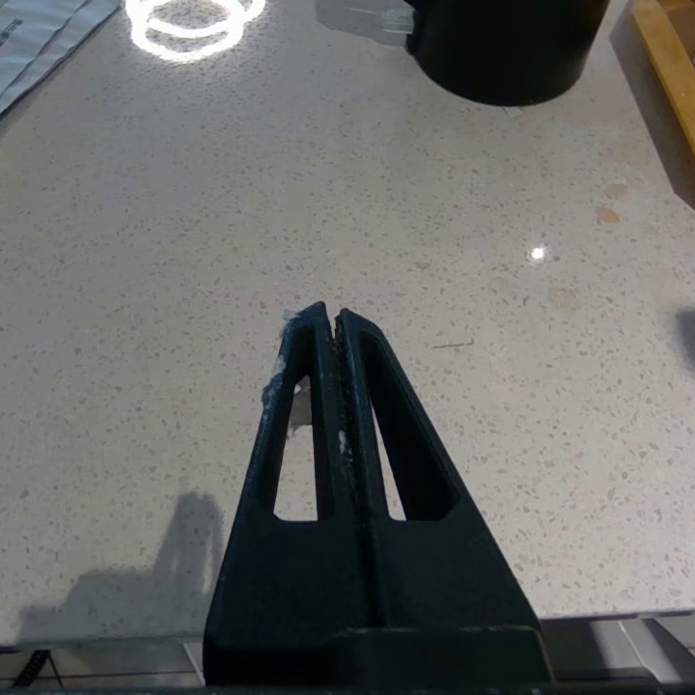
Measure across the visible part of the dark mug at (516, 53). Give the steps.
Real size ≈ 12.8 cm
Edge pixels: (409, 53), (588, 53)
Size in pixels = 588 - 409 = 179 px
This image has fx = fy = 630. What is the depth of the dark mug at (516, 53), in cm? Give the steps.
Depth = focal length × real size / size in pixels = 630 × 12.8 / 179 = 45.1 cm
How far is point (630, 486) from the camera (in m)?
0.329
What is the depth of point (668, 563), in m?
0.310
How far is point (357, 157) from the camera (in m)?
0.446
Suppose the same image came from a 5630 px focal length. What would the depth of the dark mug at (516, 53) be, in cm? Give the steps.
Depth = focal length × real size / size in pixels = 5630 × 12.8 / 179 = 402.6 cm
